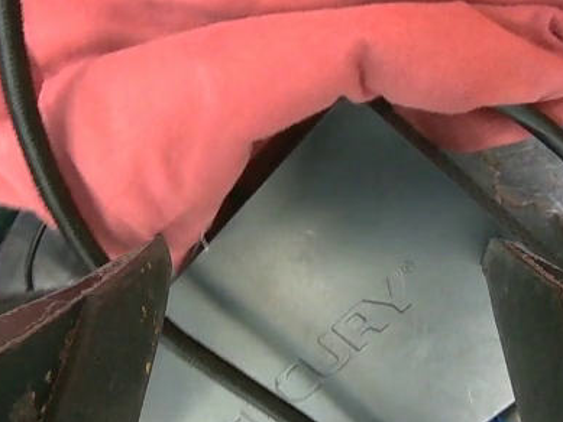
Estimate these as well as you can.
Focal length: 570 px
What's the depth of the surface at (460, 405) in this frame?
0.169 meters

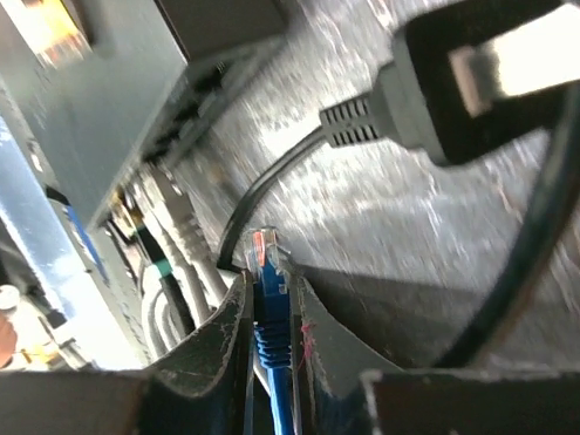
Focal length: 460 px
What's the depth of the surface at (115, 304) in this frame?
0.380 meters

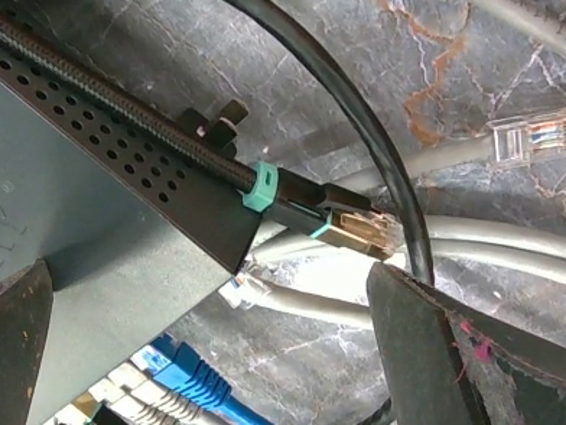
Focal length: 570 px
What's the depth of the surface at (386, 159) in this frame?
0.148 meters

